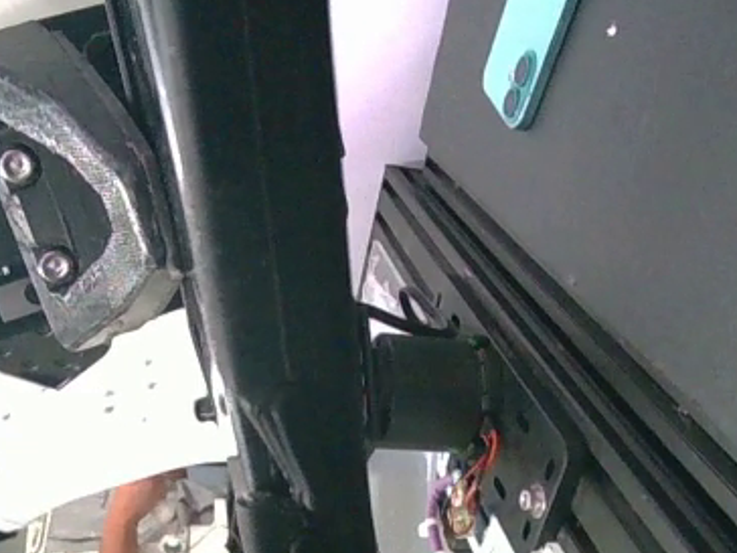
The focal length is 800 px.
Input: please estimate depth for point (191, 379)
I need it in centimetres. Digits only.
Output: 39.2
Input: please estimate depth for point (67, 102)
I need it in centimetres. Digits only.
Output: 12.5
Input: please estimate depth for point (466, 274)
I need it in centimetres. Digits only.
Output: 49.7
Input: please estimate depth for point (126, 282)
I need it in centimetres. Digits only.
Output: 12.6
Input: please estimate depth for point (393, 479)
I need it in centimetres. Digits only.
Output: 59.1
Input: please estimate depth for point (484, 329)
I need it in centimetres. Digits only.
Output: 44.3
